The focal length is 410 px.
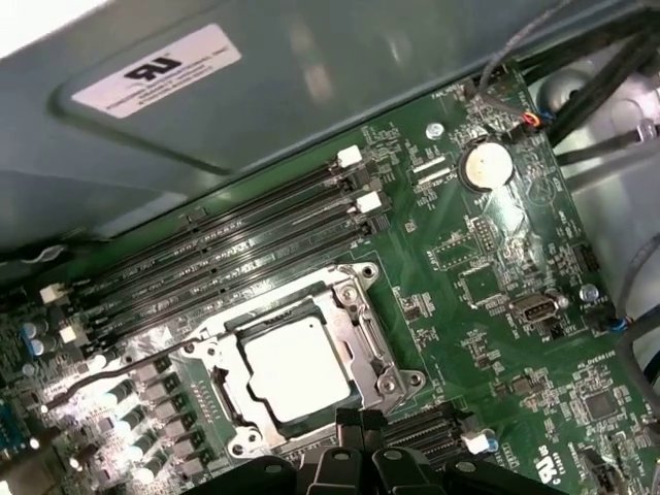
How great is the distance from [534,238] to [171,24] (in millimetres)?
170

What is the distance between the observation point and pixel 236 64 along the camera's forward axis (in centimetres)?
8.8

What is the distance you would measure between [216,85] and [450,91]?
123mm

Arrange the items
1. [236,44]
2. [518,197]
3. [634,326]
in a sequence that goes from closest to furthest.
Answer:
[236,44] < [634,326] < [518,197]

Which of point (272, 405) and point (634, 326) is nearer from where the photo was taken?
point (634, 326)

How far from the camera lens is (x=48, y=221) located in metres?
0.143

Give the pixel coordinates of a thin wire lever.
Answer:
(125,368)

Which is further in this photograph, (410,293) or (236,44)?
(410,293)

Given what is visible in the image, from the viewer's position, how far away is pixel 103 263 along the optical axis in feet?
0.648

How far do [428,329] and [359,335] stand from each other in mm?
33

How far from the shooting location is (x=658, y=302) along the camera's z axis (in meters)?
0.195

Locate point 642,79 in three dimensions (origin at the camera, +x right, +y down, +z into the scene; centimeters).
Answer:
(14.7, -8.1, 18.9)

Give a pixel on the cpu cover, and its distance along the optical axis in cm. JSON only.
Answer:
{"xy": [363, 341], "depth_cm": 18.6}

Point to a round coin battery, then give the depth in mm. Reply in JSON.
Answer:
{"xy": [485, 164], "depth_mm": 176}

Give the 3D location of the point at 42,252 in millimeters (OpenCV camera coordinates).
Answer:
(-122, -1, 173)

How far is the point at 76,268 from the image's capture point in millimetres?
199

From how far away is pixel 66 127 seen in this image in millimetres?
82

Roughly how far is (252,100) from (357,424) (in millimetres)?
106

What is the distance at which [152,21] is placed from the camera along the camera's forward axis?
6.2cm

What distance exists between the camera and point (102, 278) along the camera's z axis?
0.196m
